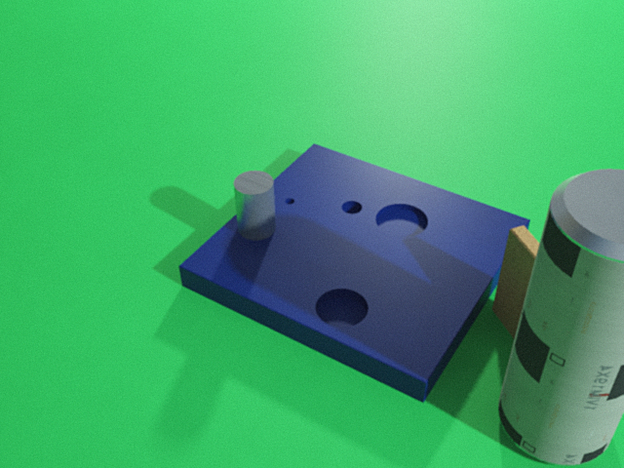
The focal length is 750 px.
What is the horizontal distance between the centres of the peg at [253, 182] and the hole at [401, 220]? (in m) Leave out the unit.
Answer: 0.087
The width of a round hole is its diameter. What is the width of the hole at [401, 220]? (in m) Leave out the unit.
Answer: 0.031
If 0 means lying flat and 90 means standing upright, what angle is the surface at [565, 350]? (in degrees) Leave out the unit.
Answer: 90
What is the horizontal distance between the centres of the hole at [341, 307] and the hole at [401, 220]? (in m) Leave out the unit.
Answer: 0.081
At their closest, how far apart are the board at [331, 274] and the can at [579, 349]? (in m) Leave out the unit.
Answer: 0.031
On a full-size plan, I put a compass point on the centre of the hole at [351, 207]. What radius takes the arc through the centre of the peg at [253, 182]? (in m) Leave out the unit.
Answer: 0.060
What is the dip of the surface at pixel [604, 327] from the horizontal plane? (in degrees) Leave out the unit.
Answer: 90
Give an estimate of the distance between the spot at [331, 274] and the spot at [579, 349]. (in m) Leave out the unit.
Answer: 0.158
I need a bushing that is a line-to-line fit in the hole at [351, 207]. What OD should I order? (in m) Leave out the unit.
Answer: 0.013
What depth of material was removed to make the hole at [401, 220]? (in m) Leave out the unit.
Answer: 0.005
